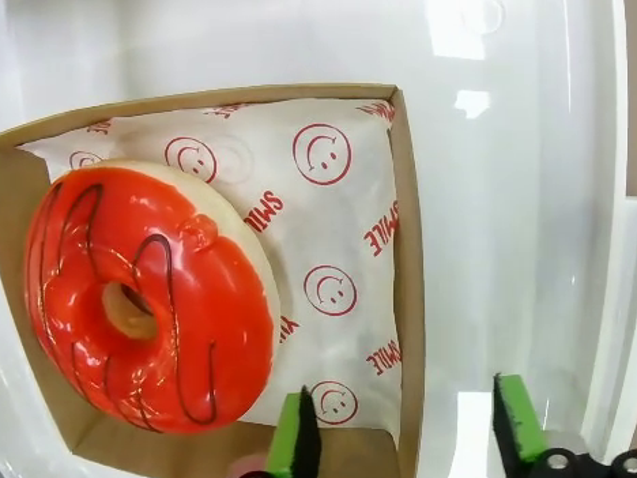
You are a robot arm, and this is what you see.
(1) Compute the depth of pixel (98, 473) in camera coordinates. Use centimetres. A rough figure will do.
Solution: 23 centimeters
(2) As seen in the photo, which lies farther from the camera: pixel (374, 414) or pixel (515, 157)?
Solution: pixel (374, 414)
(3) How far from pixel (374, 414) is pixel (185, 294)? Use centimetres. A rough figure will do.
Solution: 8 centimeters
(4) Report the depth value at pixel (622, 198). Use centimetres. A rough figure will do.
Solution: 11 centimeters
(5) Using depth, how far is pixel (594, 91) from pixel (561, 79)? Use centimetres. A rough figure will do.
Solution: 1 centimeter
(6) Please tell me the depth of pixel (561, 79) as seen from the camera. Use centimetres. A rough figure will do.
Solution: 12 centimeters
